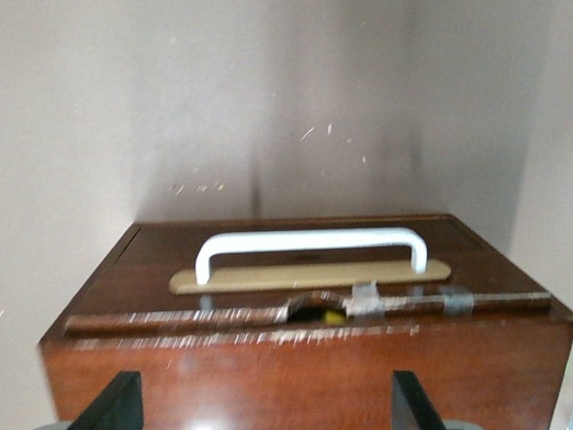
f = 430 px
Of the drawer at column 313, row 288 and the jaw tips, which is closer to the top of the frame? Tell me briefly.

The drawer at column 313, row 288 is closer to the top edge than the jaw tips.

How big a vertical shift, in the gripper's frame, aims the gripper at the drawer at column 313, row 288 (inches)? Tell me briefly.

0.3 inches up relative to the gripper axis.

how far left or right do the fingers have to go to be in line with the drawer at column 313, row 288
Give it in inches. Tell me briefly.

About 0.9 inches right, I think.

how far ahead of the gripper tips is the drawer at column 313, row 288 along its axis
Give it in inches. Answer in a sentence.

That'd be 5.1 inches.

